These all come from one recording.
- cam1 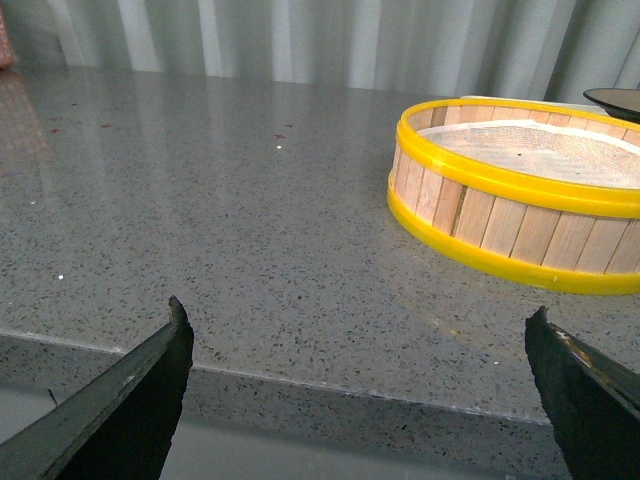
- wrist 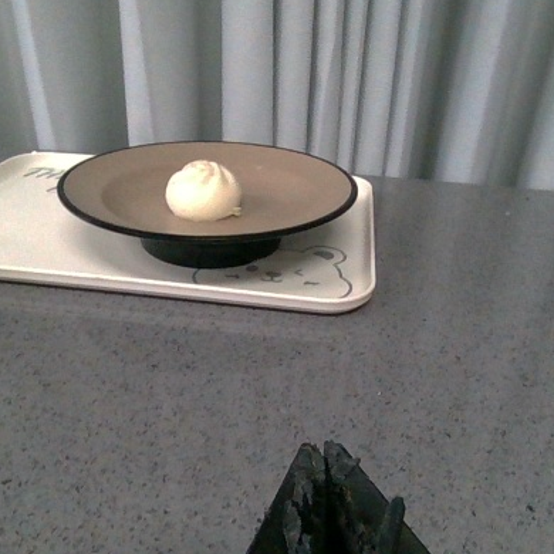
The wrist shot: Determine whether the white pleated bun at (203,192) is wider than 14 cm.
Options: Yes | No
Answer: No
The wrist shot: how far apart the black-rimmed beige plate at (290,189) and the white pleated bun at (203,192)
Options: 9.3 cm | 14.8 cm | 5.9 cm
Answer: 9.3 cm
